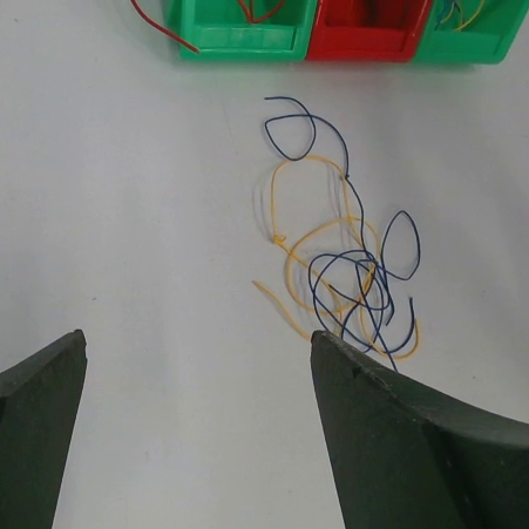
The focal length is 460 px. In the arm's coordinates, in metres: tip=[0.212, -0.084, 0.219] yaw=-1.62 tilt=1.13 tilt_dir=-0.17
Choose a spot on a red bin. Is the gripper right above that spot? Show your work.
Red bin: pixel (353, 29)
Spot straight below the gripper: (132, 371)
Error right in the picture ≈ 0.190 m
Error up in the picture ≈ 0.310 m
Picture right, in the arm's axes = (cos(yaw), sin(yaw)) = (cos(-1.62), sin(-1.62)) = (-0.049, -0.999)
Picture up, in the arm's axes = (-sin(yaw), cos(yaw)) = (0.999, -0.049)
Move = error right · picture right + error up · picture up = 0.190 · (-0.049, -0.999) + 0.310 · (0.999, -0.049) = (0.300, -0.205) m
New position = tip + move = (0.212, -0.084) + (0.300, -0.205) = (0.512, -0.289) m
Length of the move = √(0.300² + (-0.205)²) = 0.363 m
Lined up (within 0.02 m)? 0.363 ≥ 0.02, so no
